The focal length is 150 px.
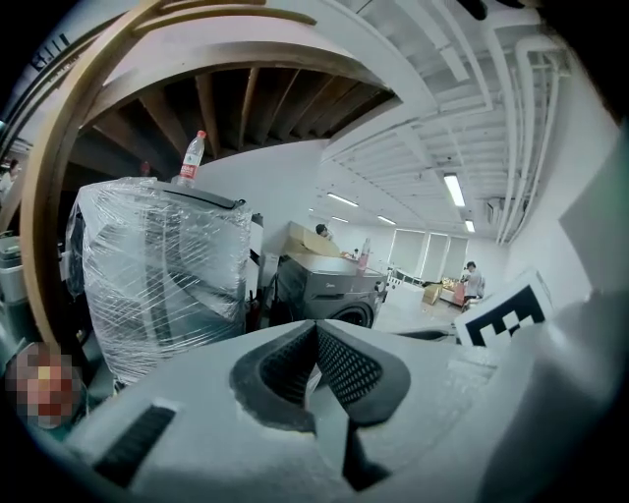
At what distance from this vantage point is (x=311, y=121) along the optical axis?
4.414 ft

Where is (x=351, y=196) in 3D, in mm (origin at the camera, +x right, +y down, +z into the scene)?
(1208, -1659, 4642)

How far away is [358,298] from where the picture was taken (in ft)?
2.571

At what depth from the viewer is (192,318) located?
38.7cm

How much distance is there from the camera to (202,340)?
1.348ft

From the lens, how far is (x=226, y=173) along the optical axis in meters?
1.444

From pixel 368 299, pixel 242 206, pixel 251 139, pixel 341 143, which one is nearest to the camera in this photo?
pixel 242 206

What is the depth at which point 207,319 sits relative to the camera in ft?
1.396

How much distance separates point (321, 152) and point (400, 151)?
1.247 metres

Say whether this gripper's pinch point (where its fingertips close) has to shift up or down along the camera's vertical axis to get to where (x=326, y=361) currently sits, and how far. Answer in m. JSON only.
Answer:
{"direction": "down", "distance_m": 0.025}

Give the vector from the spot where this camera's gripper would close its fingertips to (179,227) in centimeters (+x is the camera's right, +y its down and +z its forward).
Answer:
(-40.5, -11.3, 23.7)

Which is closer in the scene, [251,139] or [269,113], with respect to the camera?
[269,113]

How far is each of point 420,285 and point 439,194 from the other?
327.9 centimetres

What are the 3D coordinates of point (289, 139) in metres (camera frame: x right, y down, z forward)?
(-0.319, -1.395, 1.645)

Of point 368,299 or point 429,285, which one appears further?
point 429,285

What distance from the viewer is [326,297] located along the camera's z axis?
686 millimetres

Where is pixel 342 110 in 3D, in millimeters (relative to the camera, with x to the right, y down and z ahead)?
(298, -1456, 1228)

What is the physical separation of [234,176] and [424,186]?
11.533 feet

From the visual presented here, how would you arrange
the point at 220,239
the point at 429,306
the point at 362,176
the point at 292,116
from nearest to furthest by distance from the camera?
the point at 220,239 → the point at 292,116 → the point at 362,176 → the point at 429,306

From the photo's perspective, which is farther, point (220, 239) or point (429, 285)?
point (429, 285)

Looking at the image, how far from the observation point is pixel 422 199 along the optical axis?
331.0 centimetres

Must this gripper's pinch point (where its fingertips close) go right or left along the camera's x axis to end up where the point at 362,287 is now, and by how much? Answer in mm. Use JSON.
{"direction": "right", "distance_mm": 256}

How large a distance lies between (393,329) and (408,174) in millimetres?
2988

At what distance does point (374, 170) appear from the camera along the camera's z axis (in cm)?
274.8

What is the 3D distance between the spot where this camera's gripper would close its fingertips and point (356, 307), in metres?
0.780

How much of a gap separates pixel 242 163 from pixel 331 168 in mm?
1946

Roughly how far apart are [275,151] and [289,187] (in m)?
0.496
